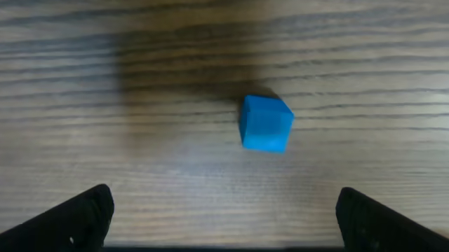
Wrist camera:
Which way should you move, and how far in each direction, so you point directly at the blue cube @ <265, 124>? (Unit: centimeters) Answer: right: 2 cm and up: 1 cm
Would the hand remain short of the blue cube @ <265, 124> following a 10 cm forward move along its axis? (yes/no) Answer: no
